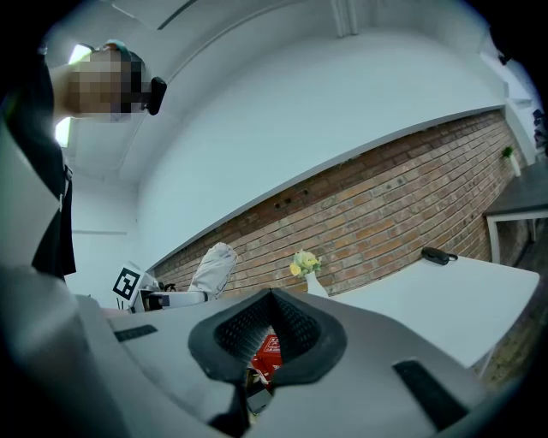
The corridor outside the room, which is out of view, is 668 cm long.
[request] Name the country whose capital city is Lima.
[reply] Peru
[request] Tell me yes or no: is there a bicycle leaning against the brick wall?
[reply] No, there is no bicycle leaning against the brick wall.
[request] which of point (340, 134) and the point at (214, 267) does the camera see from farther away
[reply] point (340, 134)
[request] What's the extra depth of point (157, 236) beyond point (213, 146) (m)?
[reply] 0.311
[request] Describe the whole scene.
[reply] A wide-angle view from a gripper shows a room with white upper walls and a brick lower section. There are white surfaces, a vase of flowers, a black-and-white square marker and a dark table off to the right. A person with a blurred face stands at the upper left.
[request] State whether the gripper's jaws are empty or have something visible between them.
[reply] Something red visible between them
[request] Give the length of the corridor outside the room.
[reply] The corridor outside the room is 668 cm long.
[request] Which is farther out, point (165, 214) or point (362, 212)?
[reply] point (165, 214)
